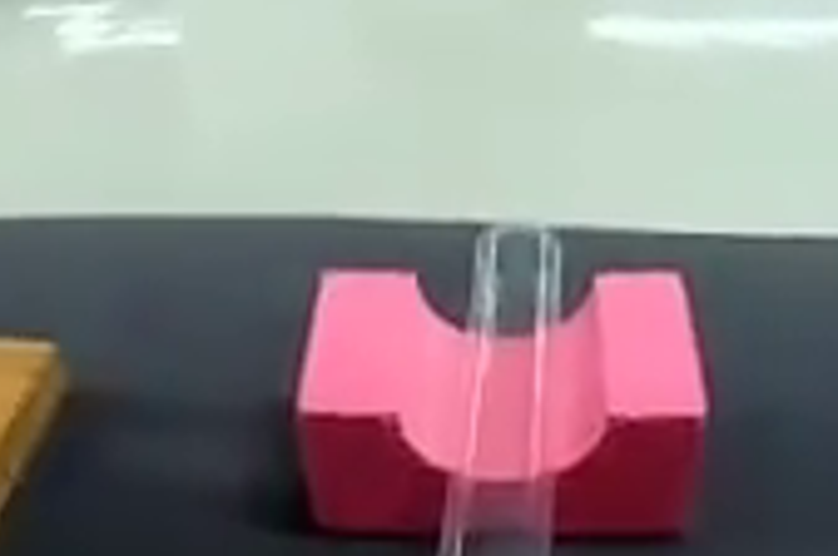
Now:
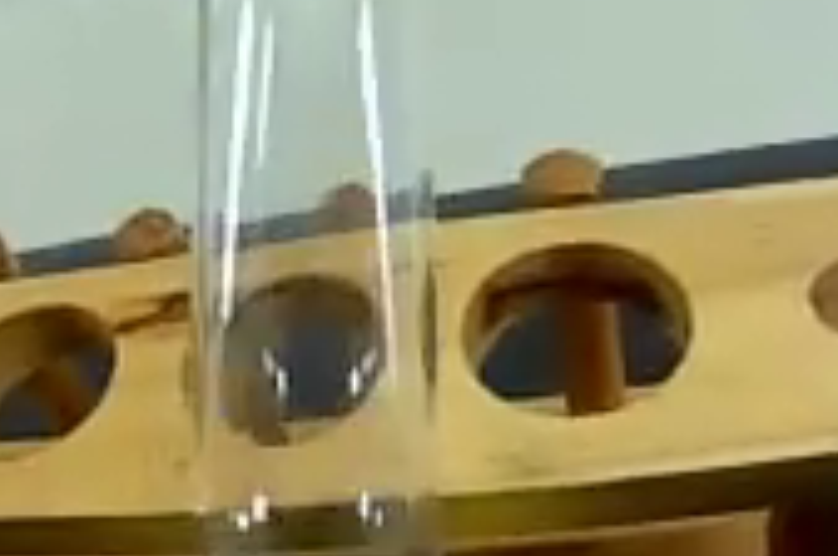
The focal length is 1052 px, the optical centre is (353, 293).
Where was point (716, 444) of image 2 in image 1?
out of view
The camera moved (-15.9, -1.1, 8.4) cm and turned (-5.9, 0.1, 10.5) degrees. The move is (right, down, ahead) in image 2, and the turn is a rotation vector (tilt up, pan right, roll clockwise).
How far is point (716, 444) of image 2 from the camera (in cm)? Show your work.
Same point in image 1: out of view, so can't triangulate
Depth ≈ 8.7 cm
